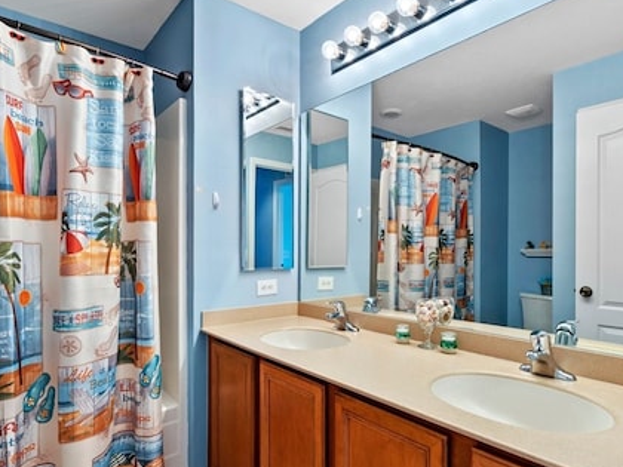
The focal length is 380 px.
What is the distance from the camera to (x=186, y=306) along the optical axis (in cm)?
194

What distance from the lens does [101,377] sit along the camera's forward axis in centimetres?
162

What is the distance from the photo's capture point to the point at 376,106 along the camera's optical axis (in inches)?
74.2

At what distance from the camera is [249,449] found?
1.58m

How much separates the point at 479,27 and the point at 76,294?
1.89 metres

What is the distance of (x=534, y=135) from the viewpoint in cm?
128

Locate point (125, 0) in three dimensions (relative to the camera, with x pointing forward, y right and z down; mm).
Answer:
(2098, -962, -1210)

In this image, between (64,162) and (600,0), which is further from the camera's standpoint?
(64,162)

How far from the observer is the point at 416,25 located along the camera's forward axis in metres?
1.69

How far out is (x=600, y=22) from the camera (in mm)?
1146

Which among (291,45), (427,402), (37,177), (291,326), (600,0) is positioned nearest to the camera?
(427,402)

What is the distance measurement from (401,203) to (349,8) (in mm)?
1082

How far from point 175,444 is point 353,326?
105 centimetres

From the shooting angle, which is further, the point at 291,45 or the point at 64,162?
the point at 291,45

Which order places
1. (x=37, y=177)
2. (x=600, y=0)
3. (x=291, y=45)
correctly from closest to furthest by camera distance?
(x=600, y=0) < (x=37, y=177) < (x=291, y=45)

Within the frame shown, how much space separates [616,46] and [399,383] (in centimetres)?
117

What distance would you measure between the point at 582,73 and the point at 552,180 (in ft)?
1.09

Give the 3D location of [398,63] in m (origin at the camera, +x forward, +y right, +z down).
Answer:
(1.78, 0.41, -0.79)

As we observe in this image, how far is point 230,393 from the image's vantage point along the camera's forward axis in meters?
1.72

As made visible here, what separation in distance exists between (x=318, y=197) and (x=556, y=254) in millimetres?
1295

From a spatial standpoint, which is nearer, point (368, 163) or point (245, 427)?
point (245, 427)

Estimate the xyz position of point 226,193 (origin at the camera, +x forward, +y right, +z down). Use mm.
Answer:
(2026, -436, -204)

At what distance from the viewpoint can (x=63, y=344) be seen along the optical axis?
1539 millimetres
